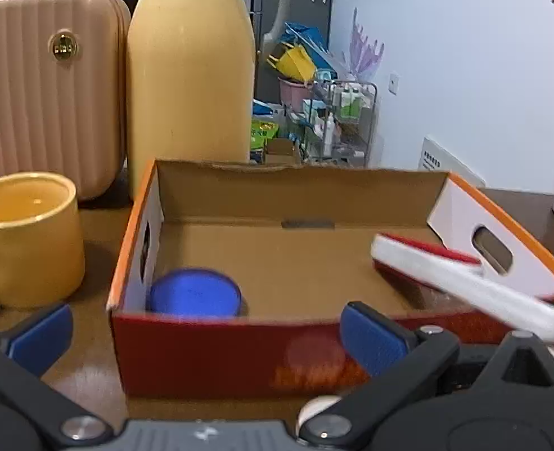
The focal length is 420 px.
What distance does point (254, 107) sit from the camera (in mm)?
2813

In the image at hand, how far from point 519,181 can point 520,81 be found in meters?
0.264

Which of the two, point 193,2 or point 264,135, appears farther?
point 264,135

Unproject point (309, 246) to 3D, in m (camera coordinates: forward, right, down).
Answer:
(0.410, 0.032, 0.021)

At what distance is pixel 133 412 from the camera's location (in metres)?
0.219

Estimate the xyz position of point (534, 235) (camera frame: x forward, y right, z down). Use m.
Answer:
(0.496, 0.354, 0.018)

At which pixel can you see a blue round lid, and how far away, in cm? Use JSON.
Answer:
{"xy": [193, 290], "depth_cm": 30.6}

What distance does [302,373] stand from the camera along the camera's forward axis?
231 mm

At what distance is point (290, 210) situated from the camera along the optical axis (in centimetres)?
43.3

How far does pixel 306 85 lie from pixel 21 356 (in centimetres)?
240.1

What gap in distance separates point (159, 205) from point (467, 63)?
121.0 centimetres

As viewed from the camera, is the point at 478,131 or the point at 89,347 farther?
the point at 478,131

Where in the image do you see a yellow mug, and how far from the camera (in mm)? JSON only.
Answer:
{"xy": [24, 240], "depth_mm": 249}

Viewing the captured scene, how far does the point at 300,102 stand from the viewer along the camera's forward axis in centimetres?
239.8

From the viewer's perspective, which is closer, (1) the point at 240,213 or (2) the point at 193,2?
(2) the point at 193,2

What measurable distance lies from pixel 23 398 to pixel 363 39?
2349 millimetres

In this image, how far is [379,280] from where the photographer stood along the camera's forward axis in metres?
0.373

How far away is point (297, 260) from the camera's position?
1.270 ft

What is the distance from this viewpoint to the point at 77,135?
14.87 inches

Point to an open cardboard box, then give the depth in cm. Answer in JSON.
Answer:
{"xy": [226, 367], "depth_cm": 21.9}
